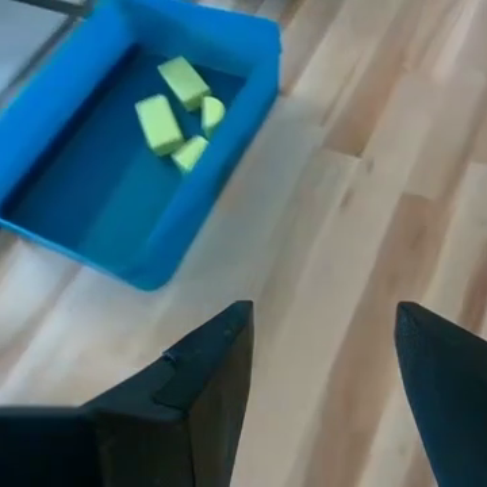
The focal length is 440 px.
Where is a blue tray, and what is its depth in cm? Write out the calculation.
Location: (60, 175)
Edges: (42, 70), (227, 178)
Span in the image = √((227 − 42)² + (178 − 70)²) = 214 px
Physical span ≈ 19.5 cm
Depth = focal length × physical span ÷ span in the image = 440 × 19.5 ÷ 214 = 40.1 cm
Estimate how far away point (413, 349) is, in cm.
9.3
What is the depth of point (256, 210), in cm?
37.4
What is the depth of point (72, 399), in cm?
32.1
